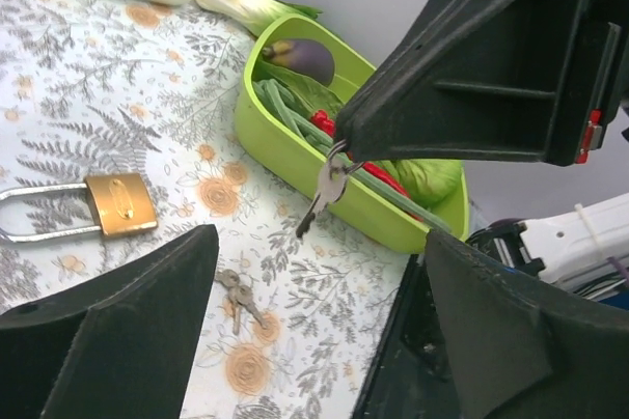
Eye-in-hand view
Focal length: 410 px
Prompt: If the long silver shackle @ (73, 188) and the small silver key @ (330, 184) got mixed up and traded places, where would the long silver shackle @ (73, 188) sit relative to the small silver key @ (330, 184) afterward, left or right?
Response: Right

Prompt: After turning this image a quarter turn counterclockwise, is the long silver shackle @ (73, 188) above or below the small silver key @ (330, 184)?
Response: Below

